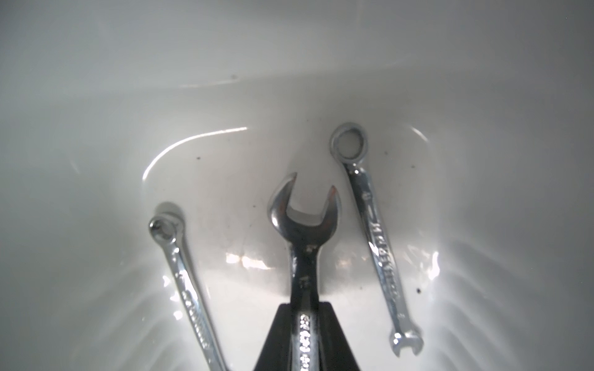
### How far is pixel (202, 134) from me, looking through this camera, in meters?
0.079m

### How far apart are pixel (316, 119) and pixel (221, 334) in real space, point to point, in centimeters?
11.9cm

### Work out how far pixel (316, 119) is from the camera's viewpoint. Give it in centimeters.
7.9cm

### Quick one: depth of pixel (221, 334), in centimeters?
11.7cm

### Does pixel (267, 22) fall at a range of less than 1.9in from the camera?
No

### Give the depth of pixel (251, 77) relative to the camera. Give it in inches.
2.9in

